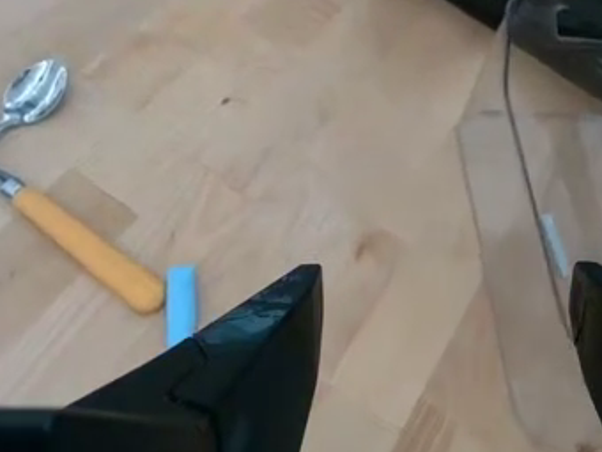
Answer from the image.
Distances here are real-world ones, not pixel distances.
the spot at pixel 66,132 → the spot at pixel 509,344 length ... 29.0 cm
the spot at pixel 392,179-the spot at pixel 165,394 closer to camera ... the spot at pixel 165,394
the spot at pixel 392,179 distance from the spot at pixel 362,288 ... 7.8 cm
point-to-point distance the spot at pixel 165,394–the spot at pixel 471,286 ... 30.6 cm
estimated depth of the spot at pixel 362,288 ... 33.6 cm
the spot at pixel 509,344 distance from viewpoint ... 33.2 cm
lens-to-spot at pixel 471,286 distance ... 34.5 cm
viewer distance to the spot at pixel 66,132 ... 35.6 cm
